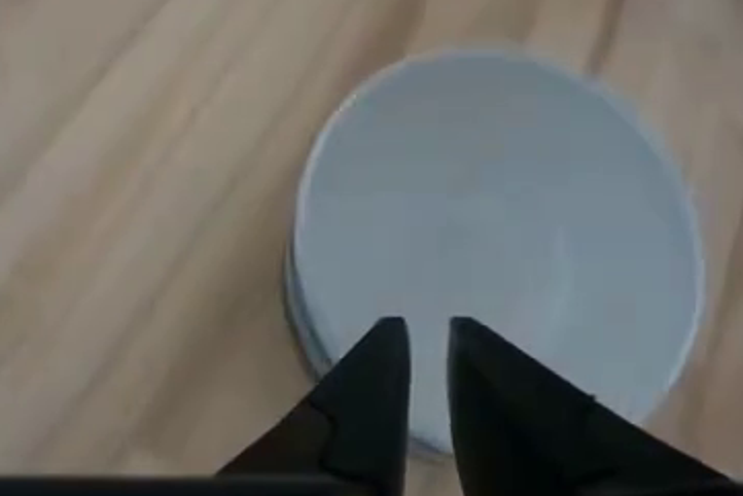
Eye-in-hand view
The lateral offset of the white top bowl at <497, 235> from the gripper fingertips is 3.7 cm right.
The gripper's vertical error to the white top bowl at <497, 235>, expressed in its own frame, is 3.4 cm down.
